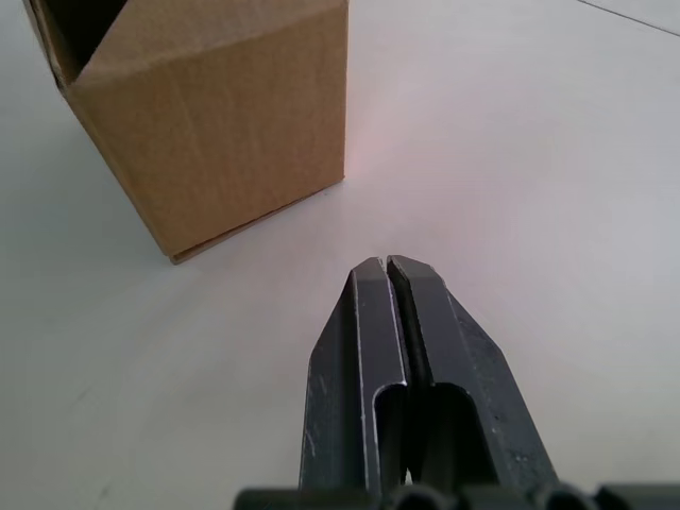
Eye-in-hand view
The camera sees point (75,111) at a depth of 0.086 m.
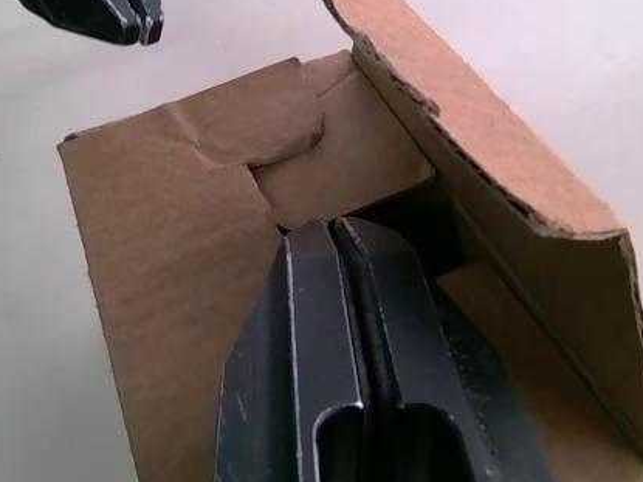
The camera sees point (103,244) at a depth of 0.111 m.
